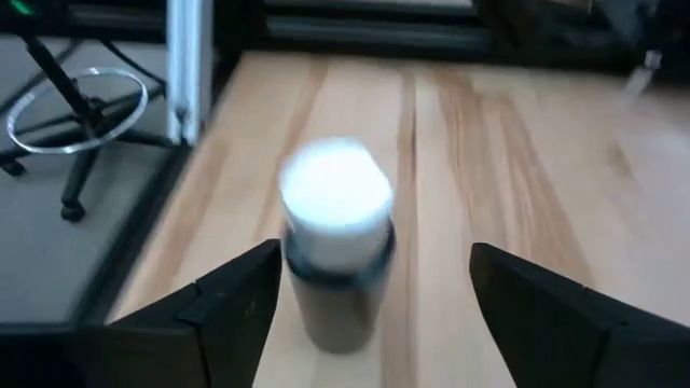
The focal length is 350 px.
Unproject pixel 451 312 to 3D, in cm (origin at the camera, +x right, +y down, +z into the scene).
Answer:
(5.0, 5.5, 16.6)

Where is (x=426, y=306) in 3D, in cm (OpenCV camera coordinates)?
(3.9, 5.3, 16.8)

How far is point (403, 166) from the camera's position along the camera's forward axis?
22.2 cm

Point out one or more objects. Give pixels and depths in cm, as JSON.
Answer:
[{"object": "tiny white-capped paint bottle", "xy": [336, 259], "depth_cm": 8.8}]

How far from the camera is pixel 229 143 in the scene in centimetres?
23.4

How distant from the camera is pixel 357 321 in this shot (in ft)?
0.400

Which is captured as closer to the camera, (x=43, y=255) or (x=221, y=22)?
(x=221, y=22)

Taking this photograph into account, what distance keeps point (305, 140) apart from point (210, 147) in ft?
0.205

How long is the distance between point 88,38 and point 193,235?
0.243 meters

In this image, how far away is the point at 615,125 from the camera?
24.3 cm

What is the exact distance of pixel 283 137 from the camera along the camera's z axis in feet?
0.778

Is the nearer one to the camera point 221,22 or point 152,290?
point 152,290

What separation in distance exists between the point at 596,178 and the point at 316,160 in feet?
0.676

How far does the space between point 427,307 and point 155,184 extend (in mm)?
170

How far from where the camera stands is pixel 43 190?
4.161ft

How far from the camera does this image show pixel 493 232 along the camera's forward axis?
19.2 cm

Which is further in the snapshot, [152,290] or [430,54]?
[430,54]

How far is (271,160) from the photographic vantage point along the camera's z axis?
0.225 meters
